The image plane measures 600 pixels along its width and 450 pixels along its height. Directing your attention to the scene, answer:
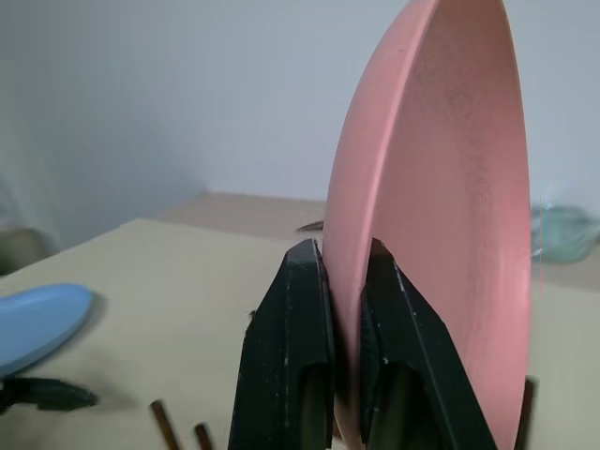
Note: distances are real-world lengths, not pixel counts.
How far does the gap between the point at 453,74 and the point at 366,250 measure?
11.3 cm

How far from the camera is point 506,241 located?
20.2 cm

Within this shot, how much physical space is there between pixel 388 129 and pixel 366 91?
0.014m

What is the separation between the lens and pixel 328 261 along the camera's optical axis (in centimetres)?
7.3

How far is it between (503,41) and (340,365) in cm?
15.1

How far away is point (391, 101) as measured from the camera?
6.8 centimetres

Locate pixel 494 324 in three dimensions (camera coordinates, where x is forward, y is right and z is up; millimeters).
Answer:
(189, 103, -52)

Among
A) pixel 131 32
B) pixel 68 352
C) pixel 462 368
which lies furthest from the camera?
pixel 131 32

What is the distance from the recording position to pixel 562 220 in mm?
470

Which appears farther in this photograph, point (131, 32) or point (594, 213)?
point (131, 32)

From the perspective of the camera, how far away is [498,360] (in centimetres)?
18.3

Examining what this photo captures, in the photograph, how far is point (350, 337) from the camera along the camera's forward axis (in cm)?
6.7

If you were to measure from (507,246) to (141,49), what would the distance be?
909mm

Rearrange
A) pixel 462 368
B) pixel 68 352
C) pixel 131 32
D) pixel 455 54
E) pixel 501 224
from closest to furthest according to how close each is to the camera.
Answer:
1. pixel 462 368
2. pixel 455 54
3. pixel 501 224
4. pixel 68 352
5. pixel 131 32

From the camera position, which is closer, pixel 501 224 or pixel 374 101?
pixel 374 101

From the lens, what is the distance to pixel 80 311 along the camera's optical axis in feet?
1.659

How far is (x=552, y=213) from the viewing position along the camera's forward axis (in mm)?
492

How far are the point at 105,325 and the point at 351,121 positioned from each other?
0.507m

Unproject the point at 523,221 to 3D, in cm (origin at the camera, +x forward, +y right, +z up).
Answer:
(20.5, 12.7, 0.2)

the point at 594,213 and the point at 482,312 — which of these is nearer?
the point at 482,312

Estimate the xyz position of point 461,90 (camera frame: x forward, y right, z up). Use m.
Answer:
(0.156, 0.071, 0.057)

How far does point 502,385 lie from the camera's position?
17.8 centimetres

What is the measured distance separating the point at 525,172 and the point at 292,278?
0.184 metres
